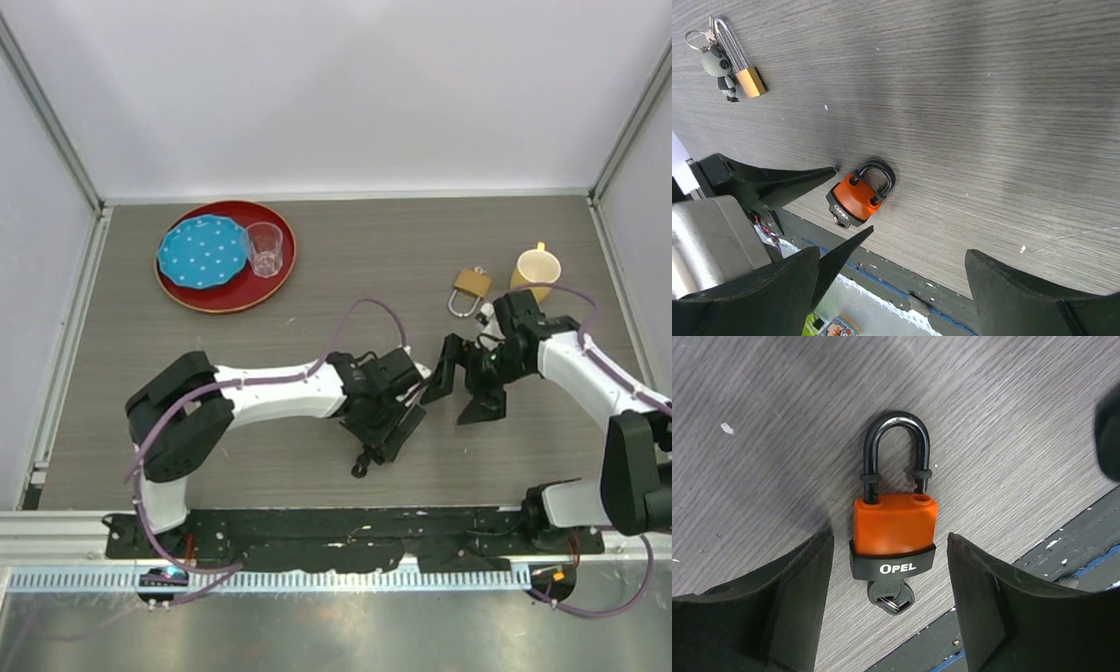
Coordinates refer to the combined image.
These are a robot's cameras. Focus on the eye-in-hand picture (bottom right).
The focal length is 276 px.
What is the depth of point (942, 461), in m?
0.14
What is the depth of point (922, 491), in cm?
14.4
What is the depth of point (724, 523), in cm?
13.7
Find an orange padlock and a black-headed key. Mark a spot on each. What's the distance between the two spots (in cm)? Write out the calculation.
Orange padlock: at (895, 523), depth ≈ 13.6 cm
Black-headed key: at (892, 596), depth ≈ 17.2 cm
Gap in the image plane ≈ 4.8 cm
Depth gap = 17.2 − 13.6 = 3.6 cm
Distance = √(gap in the image plane² + depth gap²) = √(4.8² + 3.6²) = 6.0 cm
